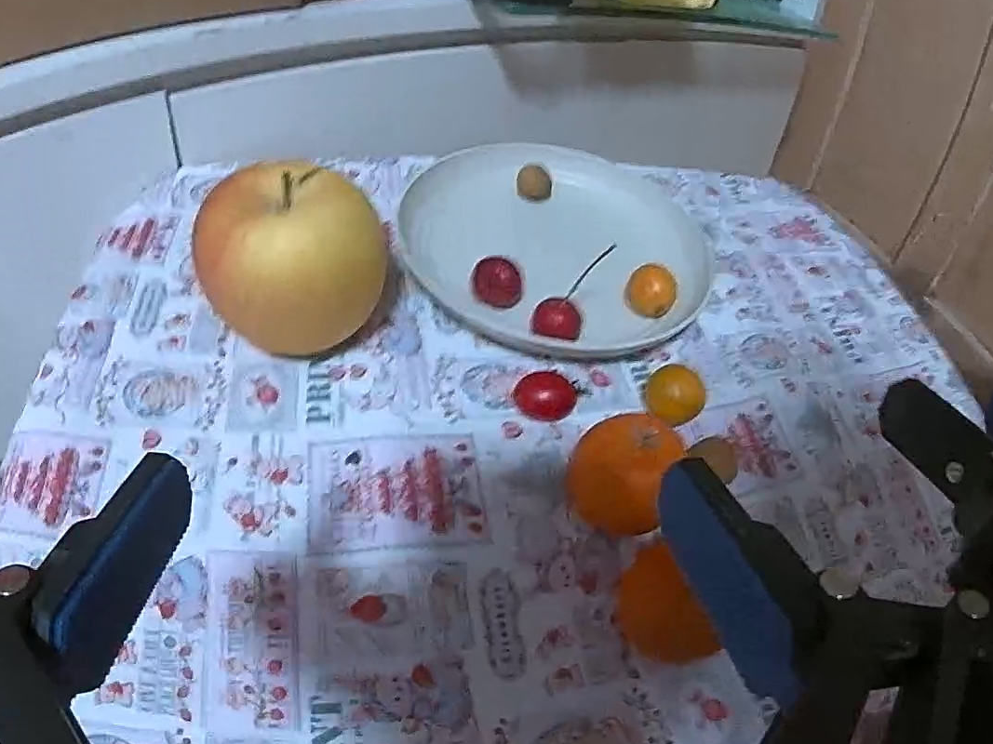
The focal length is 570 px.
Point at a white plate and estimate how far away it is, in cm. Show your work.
Location: (470, 215)
Endpoints: (398, 205), (705, 298)
Apparent size = sqrt((705 - 398)**2 + (298 - 205)**2) = 321 px
Real size ~ 19.1 cm
Depth = focal length * real size / apparent size = 570 * 19.1 / 321 = 33.9 cm
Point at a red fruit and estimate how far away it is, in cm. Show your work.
Location: (544, 396)
Endpoints: (512, 396), (577, 396)
Apparent size = 577 - 512 = 65 px
Real size ~ 3.0 cm
Depth = focal length * real size / apparent size = 570 * 3.0 / 65 = 26.3 cm
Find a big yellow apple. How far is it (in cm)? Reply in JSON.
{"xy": [288, 257], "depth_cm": 22.9}
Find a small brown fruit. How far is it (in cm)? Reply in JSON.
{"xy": [532, 182], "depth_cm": 37.6}
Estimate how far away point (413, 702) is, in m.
0.164
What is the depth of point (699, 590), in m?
0.083
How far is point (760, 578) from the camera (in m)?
0.066
